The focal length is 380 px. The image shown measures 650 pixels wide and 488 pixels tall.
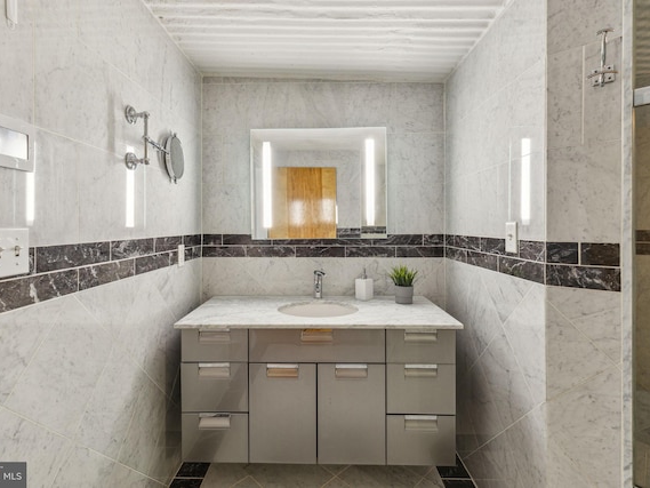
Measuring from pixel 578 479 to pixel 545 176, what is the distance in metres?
1.10

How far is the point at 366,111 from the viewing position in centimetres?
253

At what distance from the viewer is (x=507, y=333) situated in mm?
1723

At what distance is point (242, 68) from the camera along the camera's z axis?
236 cm

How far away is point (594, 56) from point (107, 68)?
1759mm

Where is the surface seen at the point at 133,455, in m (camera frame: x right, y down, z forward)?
(-0.81, 0.89, 1.57)

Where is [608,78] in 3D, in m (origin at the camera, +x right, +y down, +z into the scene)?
(0.97, -0.57, 1.33)

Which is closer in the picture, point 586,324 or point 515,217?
point 586,324

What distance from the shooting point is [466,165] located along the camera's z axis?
2203 mm

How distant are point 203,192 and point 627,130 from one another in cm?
218

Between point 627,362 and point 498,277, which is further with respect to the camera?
point 498,277

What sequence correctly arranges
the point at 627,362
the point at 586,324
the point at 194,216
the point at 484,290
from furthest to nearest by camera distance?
the point at 194,216 → the point at 484,290 → the point at 586,324 → the point at 627,362

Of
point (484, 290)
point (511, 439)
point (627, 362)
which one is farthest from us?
point (484, 290)

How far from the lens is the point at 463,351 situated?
7.41 feet

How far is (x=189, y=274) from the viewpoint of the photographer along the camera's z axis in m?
2.27

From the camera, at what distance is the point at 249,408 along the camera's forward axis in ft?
6.10

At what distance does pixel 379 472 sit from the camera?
6.79 feet

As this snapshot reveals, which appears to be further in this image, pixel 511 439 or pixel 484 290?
pixel 484 290

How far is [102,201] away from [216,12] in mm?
1050

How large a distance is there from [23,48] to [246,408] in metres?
1.65

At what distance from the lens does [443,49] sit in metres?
2.14

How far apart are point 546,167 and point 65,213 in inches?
66.1

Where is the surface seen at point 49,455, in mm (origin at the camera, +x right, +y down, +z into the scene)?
(-800, 614, 1078)
